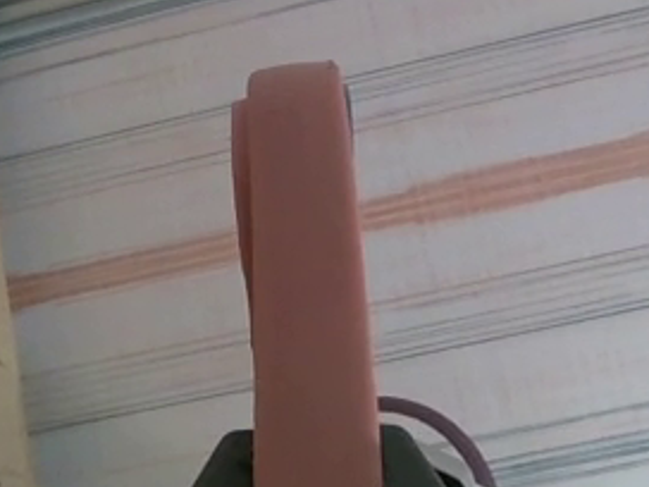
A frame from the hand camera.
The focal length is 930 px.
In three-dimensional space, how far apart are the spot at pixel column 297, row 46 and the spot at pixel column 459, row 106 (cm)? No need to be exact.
15 centimeters.

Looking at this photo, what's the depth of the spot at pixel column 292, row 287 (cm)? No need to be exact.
9 centimeters.

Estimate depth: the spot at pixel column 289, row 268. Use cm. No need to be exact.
9 centimeters.

